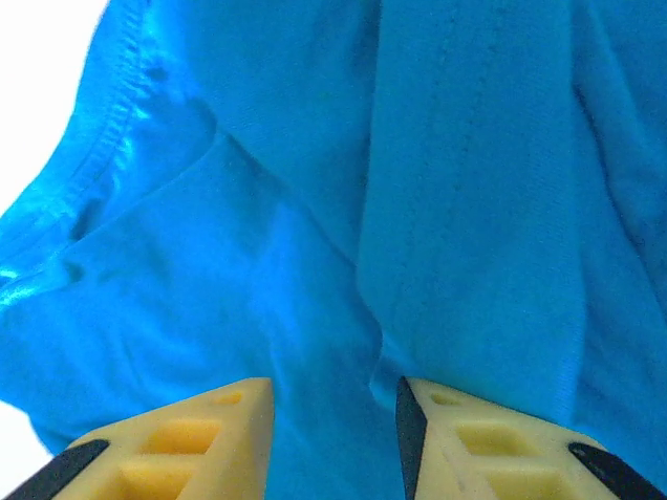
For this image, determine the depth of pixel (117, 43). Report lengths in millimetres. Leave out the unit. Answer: 129
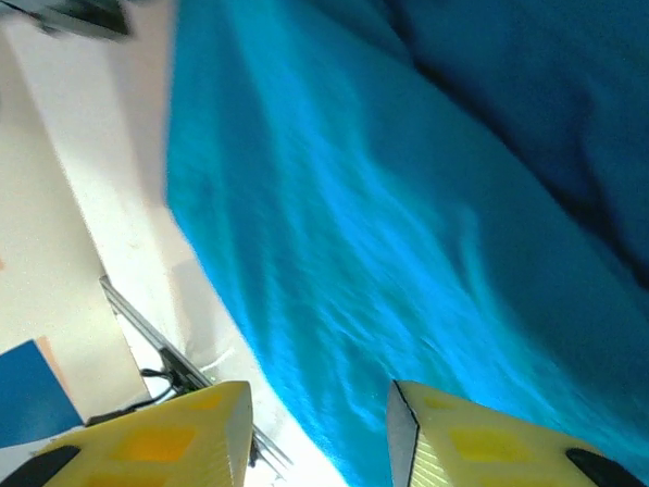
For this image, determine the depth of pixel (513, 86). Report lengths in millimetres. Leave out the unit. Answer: 110
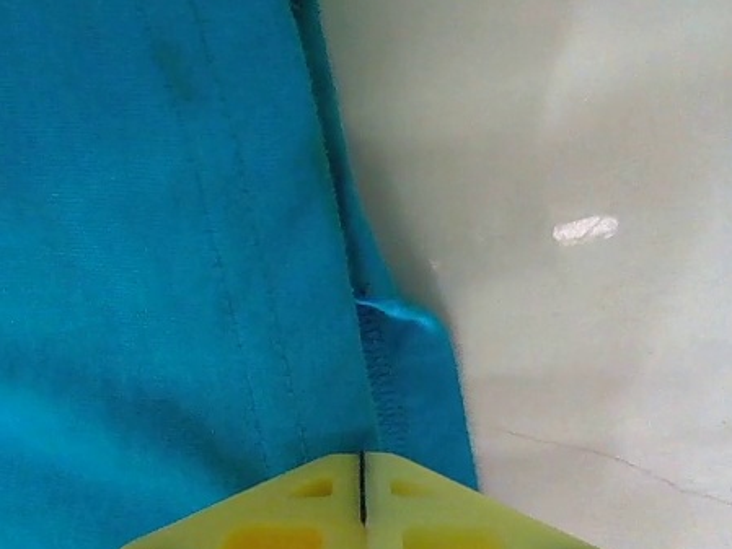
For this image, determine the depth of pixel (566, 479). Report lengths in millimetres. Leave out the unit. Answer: 146
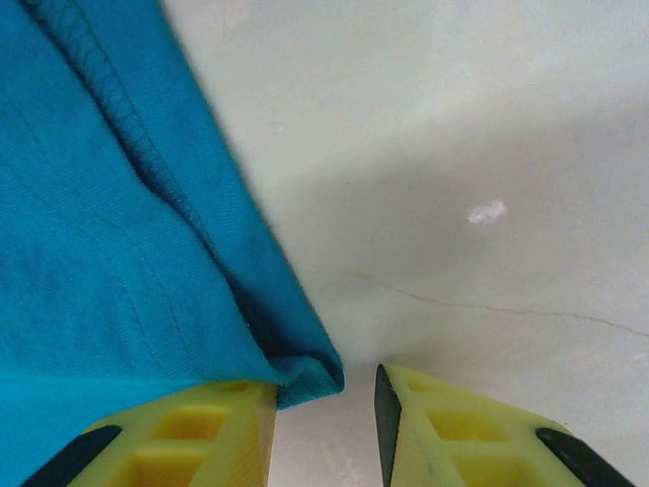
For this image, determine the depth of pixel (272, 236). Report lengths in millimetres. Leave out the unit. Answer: 82
